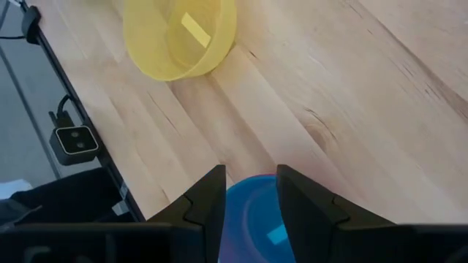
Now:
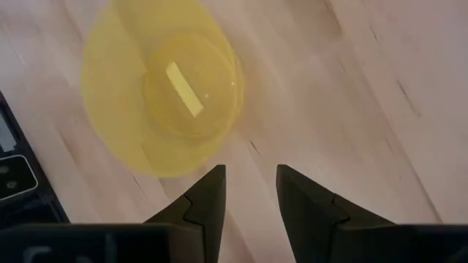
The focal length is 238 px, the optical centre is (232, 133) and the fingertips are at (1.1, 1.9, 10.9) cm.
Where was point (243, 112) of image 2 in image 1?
[239, 29]
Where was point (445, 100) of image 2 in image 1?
out of view
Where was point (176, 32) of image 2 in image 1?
out of view
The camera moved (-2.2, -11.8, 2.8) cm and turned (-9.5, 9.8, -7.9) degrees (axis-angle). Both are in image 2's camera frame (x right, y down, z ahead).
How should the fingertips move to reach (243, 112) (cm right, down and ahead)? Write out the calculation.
Same point in image 1: (239, 29)
Lens distortion: small
Corrected for the turn = (239, 29) rotated by (9.5, -9.8, 7.9) degrees = (215, -23)
Shift in y = -23 - 112 = -135 px
Pixels from centre = -23 - 133 = -156 px
Depth = (focal length * move down - pixels from centre * move ahead) / shift = (238 * (-11.8) - (-156) * 2.8) / (-135) = (-2808.4 - (-436.8)) / (-135) = -2371.6 / (-135) = 17.6 cm
Right of the camera = (x - centre x) * depth / focal length = (243 - 232) * 17.6 / 238 = 0.8 cm
Down from the camera = (y - centre y) * depth / focal length = (112 - 133) * 17.6 / 238 = -1.6 cm
Offset = (right, down, depth) - fingertips = (0.8, -1.6, 17.6) - (1.1, 1.9, 10.9) = (-0.3, -3.5, 6.7) cm
If I closed now, would that point be between the fingertips? no
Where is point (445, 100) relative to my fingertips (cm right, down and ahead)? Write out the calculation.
Same point in image 1: out of view, so can't triangulate
Depth: about 13.4 cm
Right of the camera: about 12.2 cm
Down from the camera: about -1.9 cm
Offset = (right, down, depth) - fingertips = (12.2, -1.9, 13.4) - (1.1, 1.9, 10.9) = (11.1, -3.8, 2.5) cm
If I closed now, would that point be between the fingertips? no
